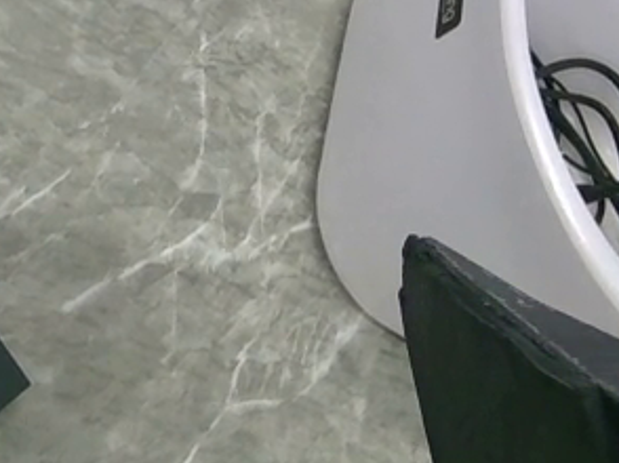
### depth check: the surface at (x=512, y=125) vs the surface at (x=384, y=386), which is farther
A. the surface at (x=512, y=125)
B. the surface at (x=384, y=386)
B. the surface at (x=384, y=386)

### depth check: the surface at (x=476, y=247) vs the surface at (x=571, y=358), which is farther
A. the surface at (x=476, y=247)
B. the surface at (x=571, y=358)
A. the surface at (x=476, y=247)

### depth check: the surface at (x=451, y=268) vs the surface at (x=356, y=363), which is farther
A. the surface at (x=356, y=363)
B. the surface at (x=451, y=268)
A. the surface at (x=356, y=363)

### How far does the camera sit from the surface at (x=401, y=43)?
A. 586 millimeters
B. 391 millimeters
B. 391 millimeters

